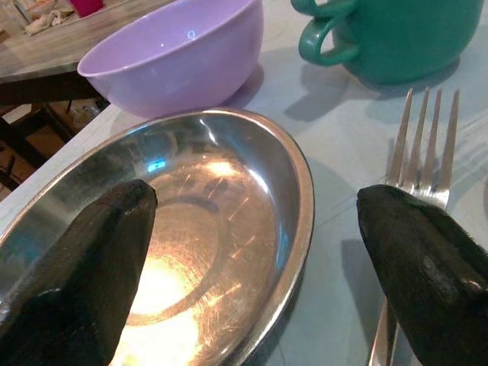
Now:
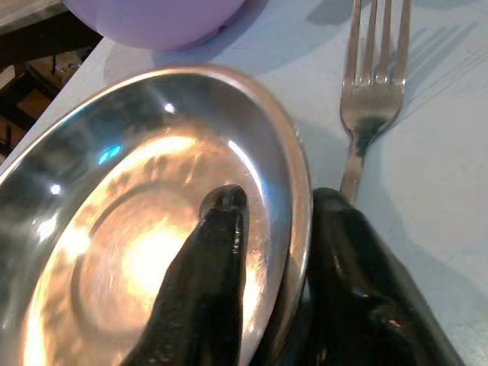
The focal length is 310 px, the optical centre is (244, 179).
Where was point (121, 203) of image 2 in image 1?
hidden
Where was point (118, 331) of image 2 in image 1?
out of view
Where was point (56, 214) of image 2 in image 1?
hidden
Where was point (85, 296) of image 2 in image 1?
hidden
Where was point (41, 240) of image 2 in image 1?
hidden
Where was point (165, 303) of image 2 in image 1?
on the gripper
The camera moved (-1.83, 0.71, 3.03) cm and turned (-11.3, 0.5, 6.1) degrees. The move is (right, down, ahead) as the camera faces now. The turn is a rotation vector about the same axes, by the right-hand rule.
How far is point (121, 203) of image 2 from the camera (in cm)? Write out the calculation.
In image 1: hidden, so can't triangulate
Depth ≈ 16.4 cm
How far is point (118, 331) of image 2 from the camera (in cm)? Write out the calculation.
In image 1: out of view, so can't triangulate
Depth ≈ 12.6 cm
